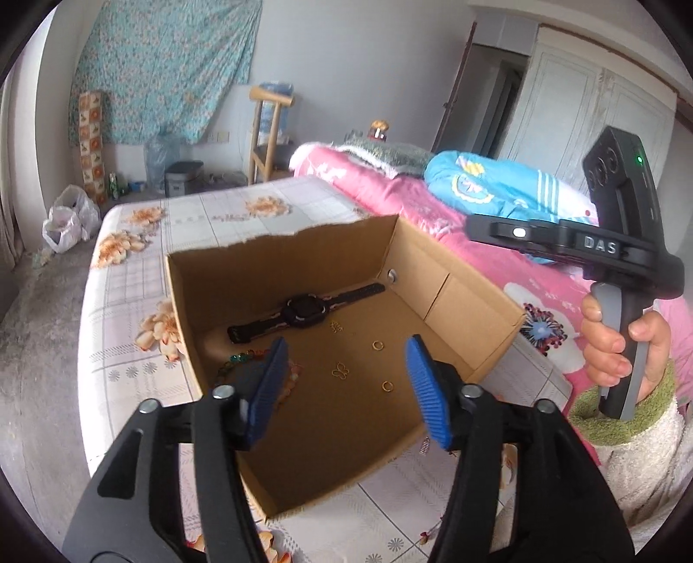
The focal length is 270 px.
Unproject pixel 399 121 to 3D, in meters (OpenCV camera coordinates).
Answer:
(0.529, -1.600, 2.386)

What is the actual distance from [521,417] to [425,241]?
292mm

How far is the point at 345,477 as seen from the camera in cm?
18.8

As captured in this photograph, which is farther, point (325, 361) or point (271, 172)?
point (271, 172)

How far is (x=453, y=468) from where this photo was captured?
207 millimetres

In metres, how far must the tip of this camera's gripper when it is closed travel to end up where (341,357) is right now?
0.176

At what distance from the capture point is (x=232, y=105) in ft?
4.957

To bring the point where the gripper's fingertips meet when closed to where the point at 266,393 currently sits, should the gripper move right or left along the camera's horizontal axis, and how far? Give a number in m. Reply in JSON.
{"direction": "left", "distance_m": 0.029}

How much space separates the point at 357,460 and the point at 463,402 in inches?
7.27

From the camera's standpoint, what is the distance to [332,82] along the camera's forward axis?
70.23 inches

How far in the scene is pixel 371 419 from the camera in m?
0.241

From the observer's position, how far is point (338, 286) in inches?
15.07

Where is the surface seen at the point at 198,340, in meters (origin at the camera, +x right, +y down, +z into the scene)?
(-0.170, 0.073, 0.260)

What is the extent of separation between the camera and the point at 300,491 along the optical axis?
170mm

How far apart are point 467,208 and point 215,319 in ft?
2.282

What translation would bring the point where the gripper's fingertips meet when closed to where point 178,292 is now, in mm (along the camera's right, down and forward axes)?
(-143, -21, 60)

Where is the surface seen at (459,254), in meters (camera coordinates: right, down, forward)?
(0.224, -0.043, 0.507)

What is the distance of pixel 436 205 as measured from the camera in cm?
72.0

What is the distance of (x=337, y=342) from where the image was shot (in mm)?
310

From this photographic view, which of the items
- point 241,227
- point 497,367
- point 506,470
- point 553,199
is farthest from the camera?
point 553,199

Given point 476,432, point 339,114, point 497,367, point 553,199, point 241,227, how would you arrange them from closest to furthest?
1. point 476,432
2. point 497,367
3. point 241,227
4. point 553,199
5. point 339,114

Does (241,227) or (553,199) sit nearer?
(241,227)

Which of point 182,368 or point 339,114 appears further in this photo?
point 339,114

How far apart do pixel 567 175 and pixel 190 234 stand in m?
2.867

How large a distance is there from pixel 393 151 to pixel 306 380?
82.1 centimetres

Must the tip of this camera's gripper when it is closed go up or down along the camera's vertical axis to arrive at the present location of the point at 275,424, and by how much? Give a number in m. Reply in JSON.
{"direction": "down", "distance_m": 0.104}

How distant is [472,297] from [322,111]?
2183mm
